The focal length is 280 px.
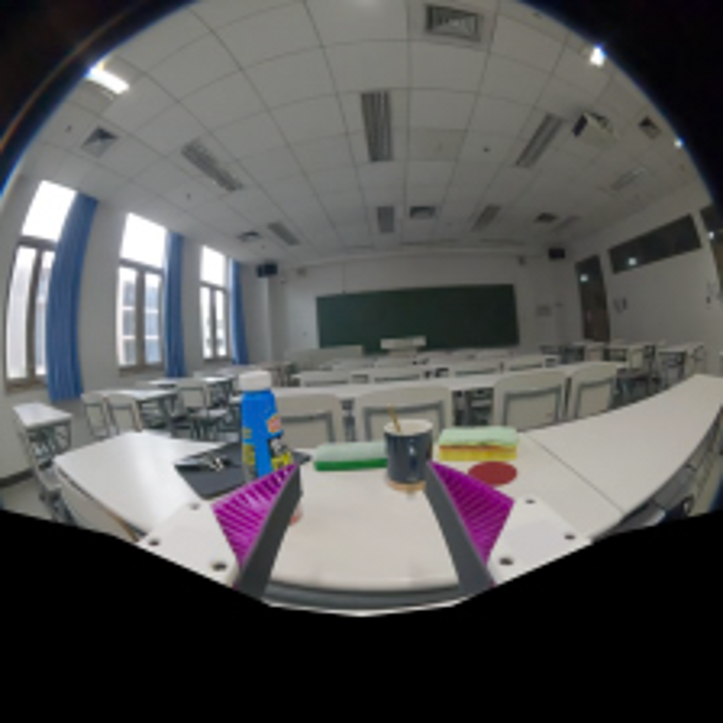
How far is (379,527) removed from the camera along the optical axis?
1.014ft

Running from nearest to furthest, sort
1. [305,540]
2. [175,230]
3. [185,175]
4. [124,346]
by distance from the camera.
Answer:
1. [305,540]
2. [185,175]
3. [124,346]
4. [175,230]

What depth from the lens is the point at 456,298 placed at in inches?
236.45

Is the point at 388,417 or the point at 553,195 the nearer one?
the point at 388,417

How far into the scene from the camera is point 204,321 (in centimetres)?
473.3

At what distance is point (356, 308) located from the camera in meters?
6.212

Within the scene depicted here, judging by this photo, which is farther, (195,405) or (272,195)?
(272,195)

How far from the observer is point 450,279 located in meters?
6.035

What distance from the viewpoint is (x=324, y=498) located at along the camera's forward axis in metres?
0.393

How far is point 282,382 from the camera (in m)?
3.982

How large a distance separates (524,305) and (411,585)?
23.147 feet

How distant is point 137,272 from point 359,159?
3.278 metres

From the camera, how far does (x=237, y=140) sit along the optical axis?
177.3 centimetres

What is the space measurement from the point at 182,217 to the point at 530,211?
5367 mm

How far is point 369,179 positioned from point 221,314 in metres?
4.005

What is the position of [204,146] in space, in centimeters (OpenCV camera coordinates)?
(-146.1, -198.7, 170.1)

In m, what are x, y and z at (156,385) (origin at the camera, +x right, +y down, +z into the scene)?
(-2.259, 0.279, 2.489)

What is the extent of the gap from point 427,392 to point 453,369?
1.111 metres

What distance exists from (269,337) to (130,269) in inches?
141.20

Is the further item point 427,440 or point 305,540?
point 427,440

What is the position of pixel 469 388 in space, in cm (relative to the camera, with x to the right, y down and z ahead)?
(50.3, 13.3, 125.1)

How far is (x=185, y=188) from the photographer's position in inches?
90.26

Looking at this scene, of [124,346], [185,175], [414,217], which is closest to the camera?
[185,175]
